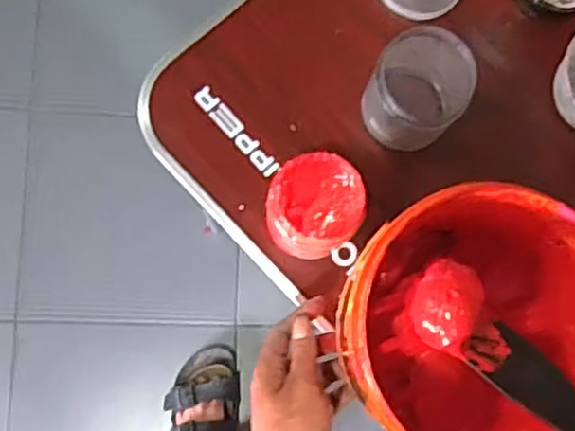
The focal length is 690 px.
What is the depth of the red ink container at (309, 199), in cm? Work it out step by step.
Endpoints: (317, 151), (317, 260)
Actual span ≈ 10.0 cm
Span in the image = 260 - 151 = 109 px
Distance from the camera = focal length × actual span / span in the image = 690 × 10.0 / 109 = 63.3 cm
